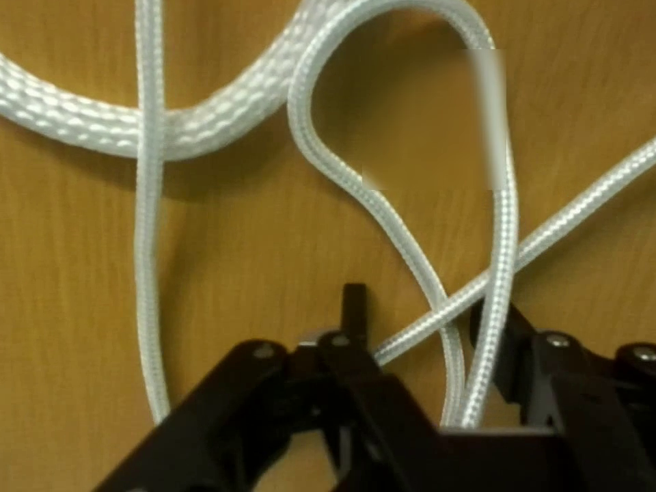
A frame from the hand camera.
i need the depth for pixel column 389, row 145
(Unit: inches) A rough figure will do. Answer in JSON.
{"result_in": 6}
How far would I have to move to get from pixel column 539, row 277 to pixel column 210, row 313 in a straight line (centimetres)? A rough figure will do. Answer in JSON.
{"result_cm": 11}
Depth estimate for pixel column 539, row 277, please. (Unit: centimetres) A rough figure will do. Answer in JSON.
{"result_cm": 17}
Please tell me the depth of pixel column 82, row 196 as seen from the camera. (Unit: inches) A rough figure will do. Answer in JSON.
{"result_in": 6}
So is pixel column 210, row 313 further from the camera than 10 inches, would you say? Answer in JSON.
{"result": false}
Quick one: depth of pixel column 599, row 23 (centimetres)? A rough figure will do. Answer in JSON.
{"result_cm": 14}
